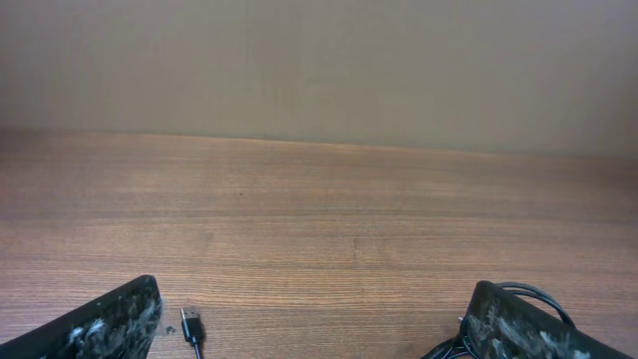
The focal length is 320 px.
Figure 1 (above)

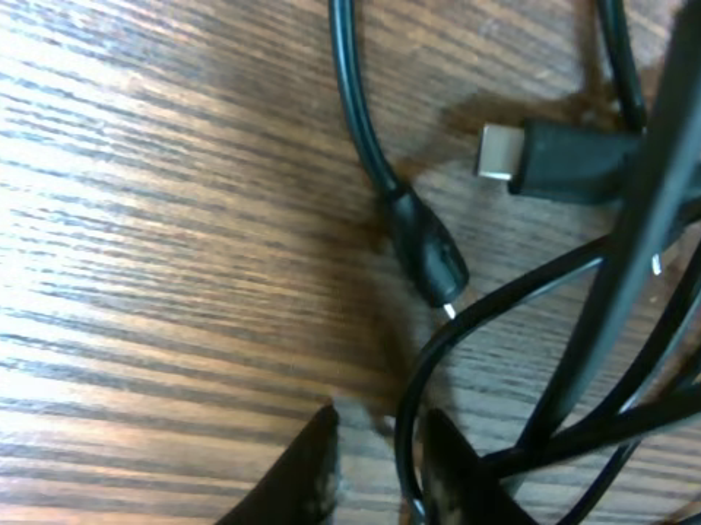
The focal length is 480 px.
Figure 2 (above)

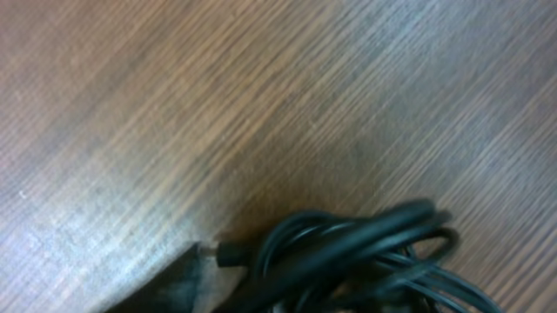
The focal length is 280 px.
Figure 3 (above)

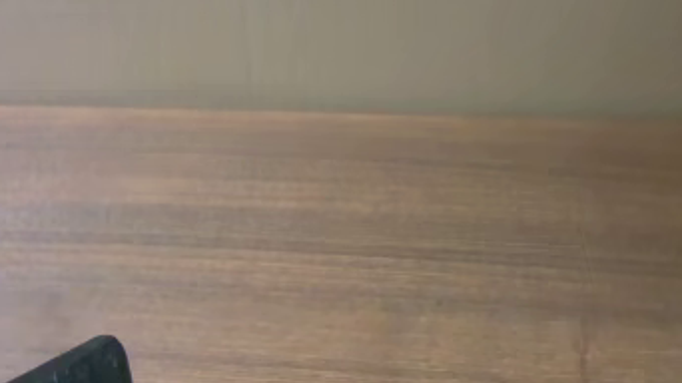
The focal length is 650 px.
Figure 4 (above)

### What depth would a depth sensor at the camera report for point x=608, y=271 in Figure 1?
37.5 cm.

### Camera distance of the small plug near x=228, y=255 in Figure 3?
11.4 cm.

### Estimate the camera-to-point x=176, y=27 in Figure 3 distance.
11.2 cm.

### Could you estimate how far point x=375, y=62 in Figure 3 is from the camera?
12.2 cm.

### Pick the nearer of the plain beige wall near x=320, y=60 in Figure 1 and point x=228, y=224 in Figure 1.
Point x=228, y=224 in Figure 1.

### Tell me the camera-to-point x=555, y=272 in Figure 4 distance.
40.3 cm.

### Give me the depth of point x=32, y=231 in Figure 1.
35.0 cm.

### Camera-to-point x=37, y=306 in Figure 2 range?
7.5 cm.

